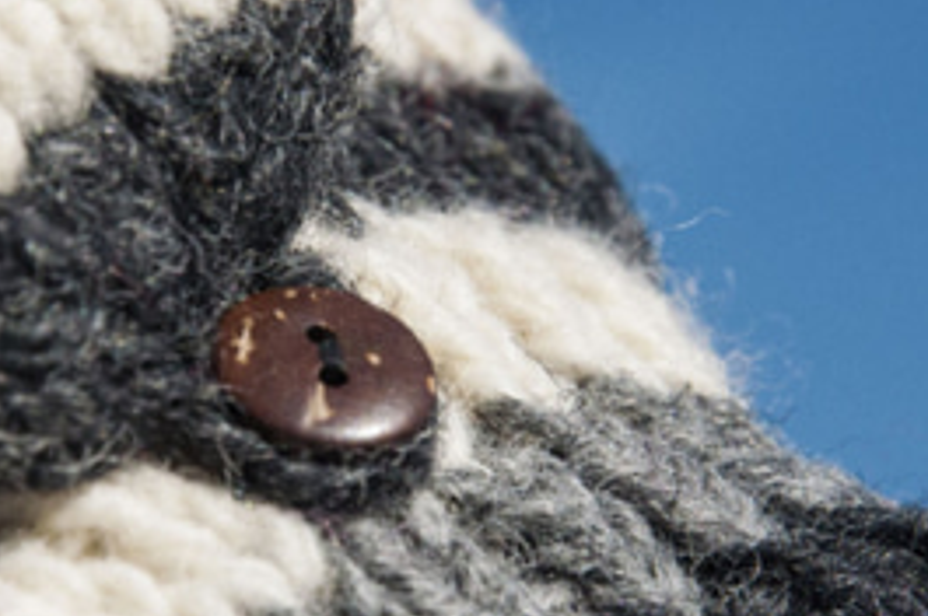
What is the maximum extent of the brown button located at [323, 369]?
Best guess, 0.7 inches.
